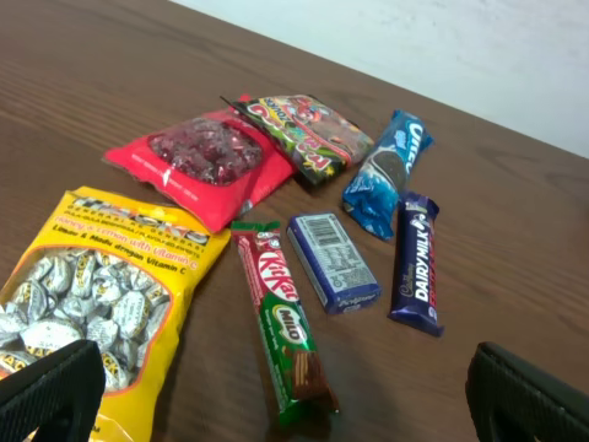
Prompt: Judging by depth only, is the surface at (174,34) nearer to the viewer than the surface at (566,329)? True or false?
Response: False.

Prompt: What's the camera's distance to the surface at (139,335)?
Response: Around 0.204 m.

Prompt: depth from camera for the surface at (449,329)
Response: Around 0.296 m.

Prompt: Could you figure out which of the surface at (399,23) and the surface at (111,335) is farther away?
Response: The surface at (399,23).

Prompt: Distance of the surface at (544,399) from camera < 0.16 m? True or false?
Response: True.

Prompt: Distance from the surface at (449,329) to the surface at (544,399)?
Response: Around 0.242 m.

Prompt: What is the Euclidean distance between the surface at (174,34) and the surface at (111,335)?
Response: Around 0.428 m.

